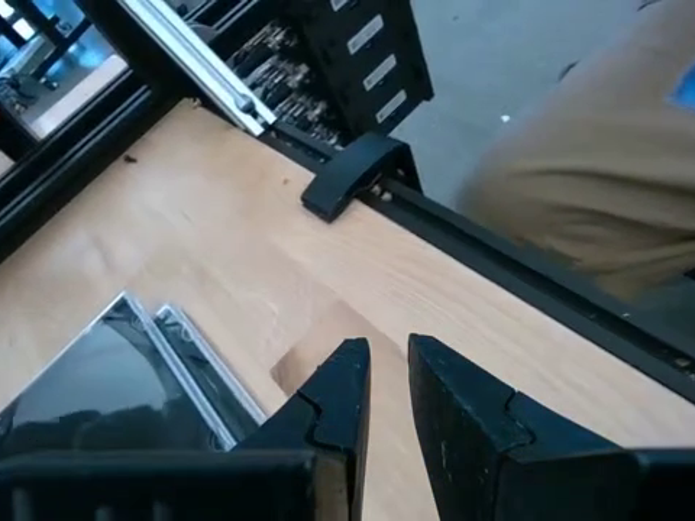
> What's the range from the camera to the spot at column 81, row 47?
The depth is 2703mm.
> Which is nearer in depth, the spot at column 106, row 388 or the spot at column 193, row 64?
Closer: the spot at column 106, row 388
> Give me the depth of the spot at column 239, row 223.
I'd say 265mm.
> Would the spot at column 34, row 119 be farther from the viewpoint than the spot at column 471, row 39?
no
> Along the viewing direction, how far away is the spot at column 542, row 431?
About 62mm.
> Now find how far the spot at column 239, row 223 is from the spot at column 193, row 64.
Close to 119mm.
